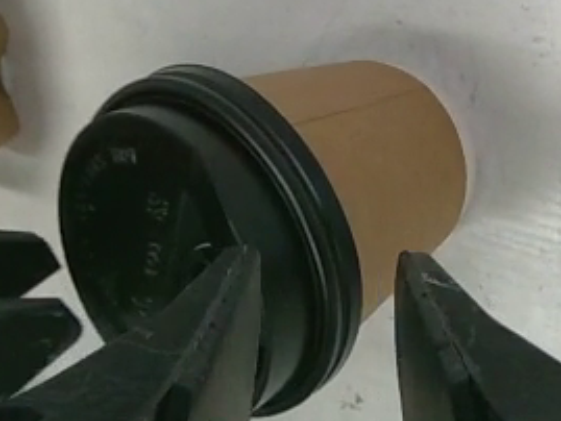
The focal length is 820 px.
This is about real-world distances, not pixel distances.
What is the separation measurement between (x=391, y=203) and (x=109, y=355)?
0.121 metres

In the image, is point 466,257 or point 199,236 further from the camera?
point 466,257

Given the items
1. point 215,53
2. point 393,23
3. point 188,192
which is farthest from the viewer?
point 215,53

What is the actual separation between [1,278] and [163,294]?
61mm

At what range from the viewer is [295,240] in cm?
17.8

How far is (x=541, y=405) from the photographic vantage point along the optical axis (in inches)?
3.06

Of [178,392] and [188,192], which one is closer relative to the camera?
[178,392]

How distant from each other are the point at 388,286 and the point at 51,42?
0.219 metres

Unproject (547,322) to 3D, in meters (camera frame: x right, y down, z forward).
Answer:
(0.082, 0.034, 0.250)

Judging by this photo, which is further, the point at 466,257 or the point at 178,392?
the point at 466,257

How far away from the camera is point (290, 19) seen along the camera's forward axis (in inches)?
10.84

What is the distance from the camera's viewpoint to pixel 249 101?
186mm

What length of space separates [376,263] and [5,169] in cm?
27.4

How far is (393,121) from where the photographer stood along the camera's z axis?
21.9 cm

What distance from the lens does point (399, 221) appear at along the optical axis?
8.23 inches

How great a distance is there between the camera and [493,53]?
23.2 cm

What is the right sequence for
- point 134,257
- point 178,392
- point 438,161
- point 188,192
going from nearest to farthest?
point 178,392 < point 188,192 < point 134,257 < point 438,161

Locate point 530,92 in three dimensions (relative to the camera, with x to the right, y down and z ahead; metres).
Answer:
(0.072, -0.034, 0.229)

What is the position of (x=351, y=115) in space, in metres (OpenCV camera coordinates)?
(0.018, -0.024, 0.207)

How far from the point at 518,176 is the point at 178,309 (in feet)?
0.509

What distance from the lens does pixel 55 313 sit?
20.8cm

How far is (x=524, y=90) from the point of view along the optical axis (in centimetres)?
23.0

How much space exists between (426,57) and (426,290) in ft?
0.470
